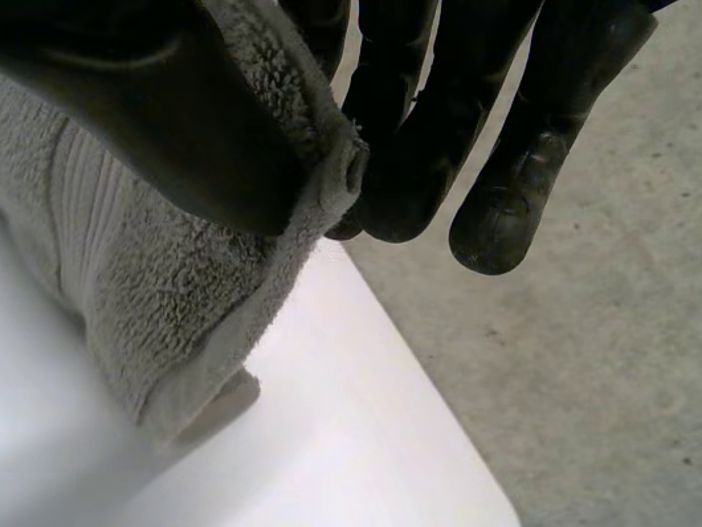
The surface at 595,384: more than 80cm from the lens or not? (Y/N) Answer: N.
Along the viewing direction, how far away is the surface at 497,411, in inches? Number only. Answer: 26.7
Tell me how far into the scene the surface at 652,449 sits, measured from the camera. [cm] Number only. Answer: 60.6
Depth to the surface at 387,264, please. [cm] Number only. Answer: 72.0
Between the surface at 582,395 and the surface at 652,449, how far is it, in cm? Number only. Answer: 9.3
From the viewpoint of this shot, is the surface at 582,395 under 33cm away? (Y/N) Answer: N.
